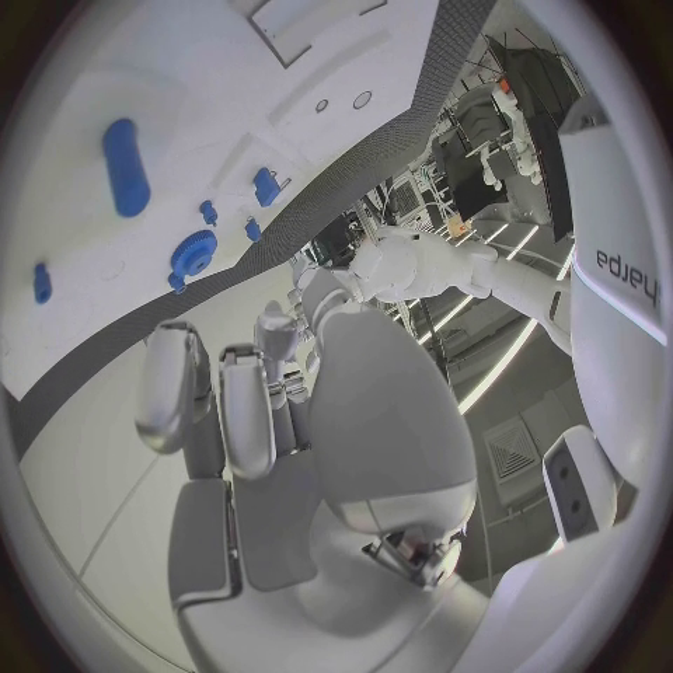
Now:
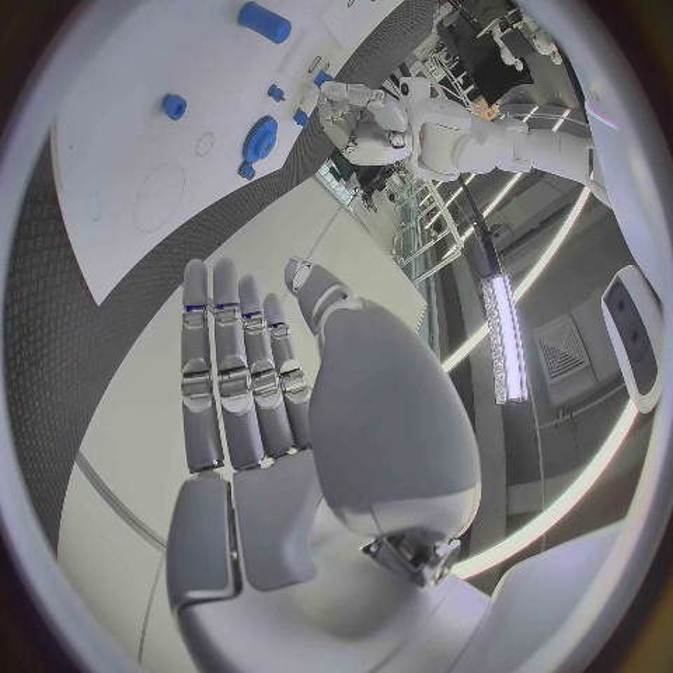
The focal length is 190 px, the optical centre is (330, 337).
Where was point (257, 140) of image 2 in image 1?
[187, 258]
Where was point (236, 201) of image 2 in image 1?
[172, 299]
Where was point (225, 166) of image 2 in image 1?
[148, 277]
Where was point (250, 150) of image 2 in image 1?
[178, 266]
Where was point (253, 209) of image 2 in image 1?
[197, 300]
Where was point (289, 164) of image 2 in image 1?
[244, 262]
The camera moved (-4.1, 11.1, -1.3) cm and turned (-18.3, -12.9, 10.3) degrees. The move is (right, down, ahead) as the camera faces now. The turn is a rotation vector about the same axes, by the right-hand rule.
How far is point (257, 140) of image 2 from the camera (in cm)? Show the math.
In image 1: (187, 258)
Lens distortion: too large to triangulate
Depth ≈ 19.2 cm
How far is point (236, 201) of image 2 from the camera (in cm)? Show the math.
In image 1: (172, 299)
Lens distortion: too large to triangulate
Depth ≈ 29.9 cm
